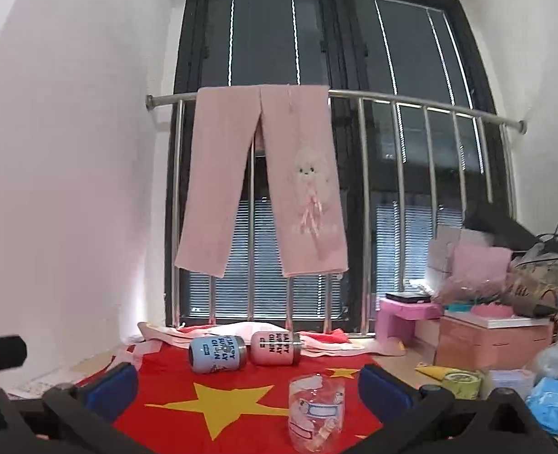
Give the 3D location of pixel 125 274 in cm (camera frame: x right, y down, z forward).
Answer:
(-48.7, 13.9, 98.9)

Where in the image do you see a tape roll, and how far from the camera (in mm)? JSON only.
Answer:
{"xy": [460, 383], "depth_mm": 491}

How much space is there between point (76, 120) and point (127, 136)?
0.307 metres

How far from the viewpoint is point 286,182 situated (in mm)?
1070

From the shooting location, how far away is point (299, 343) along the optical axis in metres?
0.750

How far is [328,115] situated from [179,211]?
0.618 m

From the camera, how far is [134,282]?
41.45 inches

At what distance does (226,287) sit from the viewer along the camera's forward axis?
115.0 cm

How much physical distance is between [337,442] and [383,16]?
172.6 cm

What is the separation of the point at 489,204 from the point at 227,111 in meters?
0.910

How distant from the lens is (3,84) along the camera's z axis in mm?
429

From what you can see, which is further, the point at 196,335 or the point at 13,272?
the point at 196,335

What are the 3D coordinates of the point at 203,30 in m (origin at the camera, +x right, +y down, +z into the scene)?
(-0.318, -0.926, 1.355)

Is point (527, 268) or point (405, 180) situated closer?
point (527, 268)

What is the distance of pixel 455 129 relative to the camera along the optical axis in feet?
3.774

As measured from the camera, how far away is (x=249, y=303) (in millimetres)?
1102

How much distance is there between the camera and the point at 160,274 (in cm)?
119.5

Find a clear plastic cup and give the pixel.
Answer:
(317,413)
